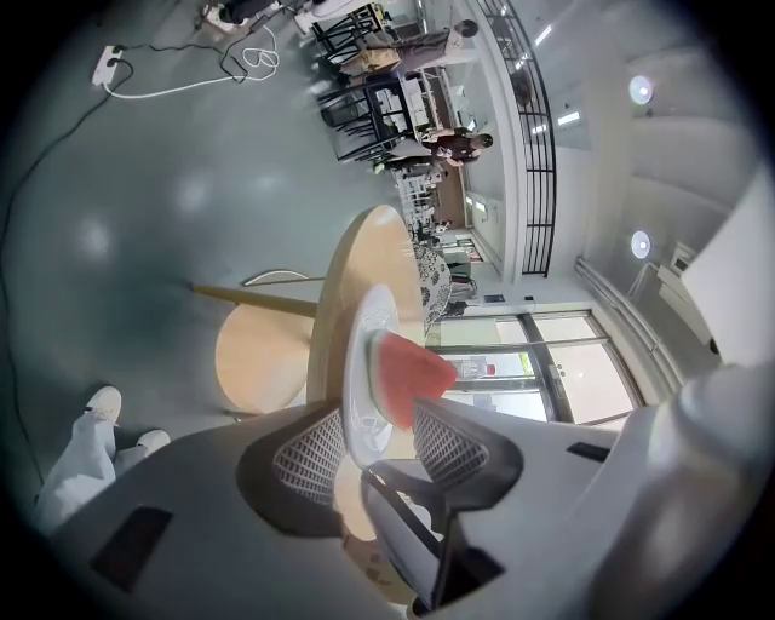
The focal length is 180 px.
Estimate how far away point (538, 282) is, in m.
3.39
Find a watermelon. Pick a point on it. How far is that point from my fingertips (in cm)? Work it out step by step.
Where the fingertips would meet: at (396, 394), depth ≈ 11.0 cm
Watermelon: at (405, 375), depth ≈ 12.6 cm
Ahead = object depth − fingertip depth = 12.6 − 11.0 = 1.6 cm
Right of the fingertips ≈ 0.7 cm
Down from the fingertips ≈ -0.6 cm
Straight-line distance = √(ahead² + right² + down²) = √(1.6² + 0.7² + (-0.6)²) = 1.8 cm
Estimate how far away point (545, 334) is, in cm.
276.3
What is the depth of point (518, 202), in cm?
287.0
